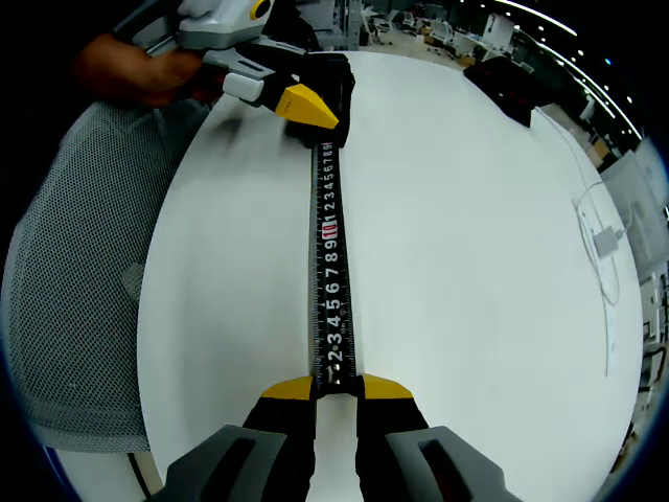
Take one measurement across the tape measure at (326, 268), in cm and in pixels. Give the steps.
Real span: about 2.1 cm
Edge pixels: (311, 269), (347, 267)
Span in pixels = sqrt((347 - 311)^2 + (269 - 267)^2) = 36 px
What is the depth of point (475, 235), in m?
0.16
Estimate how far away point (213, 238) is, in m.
0.16
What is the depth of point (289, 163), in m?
0.18
